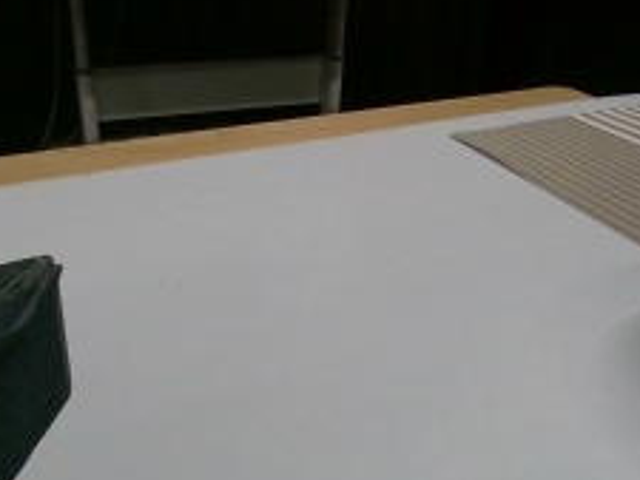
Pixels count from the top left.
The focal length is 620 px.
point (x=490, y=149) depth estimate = 51.9 cm
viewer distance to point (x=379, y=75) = 199.1 cm
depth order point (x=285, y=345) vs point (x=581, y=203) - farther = point (x=581, y=203)
